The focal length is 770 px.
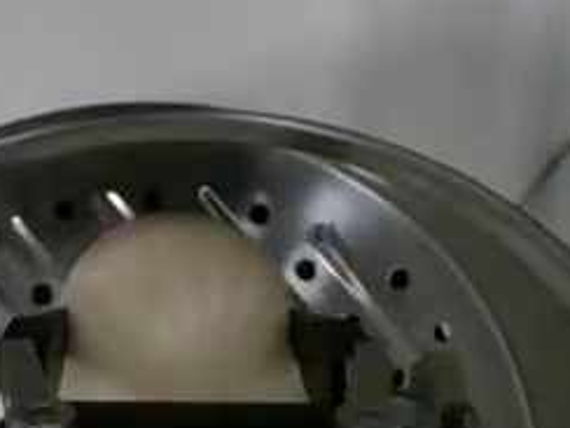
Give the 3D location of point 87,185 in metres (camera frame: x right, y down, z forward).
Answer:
(-0.064, -0.009, 0.241)

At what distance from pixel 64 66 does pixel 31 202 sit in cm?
15.4

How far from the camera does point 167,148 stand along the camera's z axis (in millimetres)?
243

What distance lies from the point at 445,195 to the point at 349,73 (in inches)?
8.97

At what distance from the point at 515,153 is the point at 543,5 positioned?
0.082 metres

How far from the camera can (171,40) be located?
1.250ft

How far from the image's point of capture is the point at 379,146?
190 mm

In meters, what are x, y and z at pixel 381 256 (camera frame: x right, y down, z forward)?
(0.030, 0.013, 0.263)

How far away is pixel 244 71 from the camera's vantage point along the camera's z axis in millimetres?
395

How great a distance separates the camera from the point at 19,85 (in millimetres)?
361

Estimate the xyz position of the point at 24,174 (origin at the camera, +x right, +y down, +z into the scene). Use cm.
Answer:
(-7.9, -1.2, 22.4)

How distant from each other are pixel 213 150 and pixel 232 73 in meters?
0.159

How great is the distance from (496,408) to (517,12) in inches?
9.38

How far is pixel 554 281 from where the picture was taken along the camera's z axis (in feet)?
0.674

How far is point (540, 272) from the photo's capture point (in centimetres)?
20.5

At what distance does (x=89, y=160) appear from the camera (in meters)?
0.236

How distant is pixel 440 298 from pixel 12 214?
14.3 cm

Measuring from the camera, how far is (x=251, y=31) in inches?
15.49
